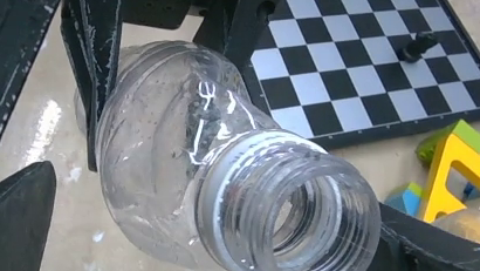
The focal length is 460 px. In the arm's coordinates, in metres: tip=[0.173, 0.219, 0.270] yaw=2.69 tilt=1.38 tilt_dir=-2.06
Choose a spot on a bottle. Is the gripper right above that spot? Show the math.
Bottle: pixel (211, 189)
Going straight down, the gripper lands at: (171, 172)
Offset right in the picture ≈ -0.003 m
Offset up in the picture ≈ -0.025 m
Picture right, in the arm's axes = (cos(yaw), sin(yaw)) = (cos(2.69), sin(2.69)) = (-0.900, 0.436)
Picture up, in the arm's axes = (-sin(yaw), cos(yaw)) = (-0.436, -0.900)
Move = offset right × picture right + offset up × picture up = -0.003 × (-0.900, 0.436) + (-0.025) × (-0.436, -0.900) = (0.014, 0.021) m
New position = tip + move = (0.173, 0.219) + (0.014, 0.021) = (0.187, 0.240) m
Length of the move = √(0.014² + 0.021²) = 0.025 m
Lined up (within 0.02 m)? 0.025 ≥ 0.02, so no
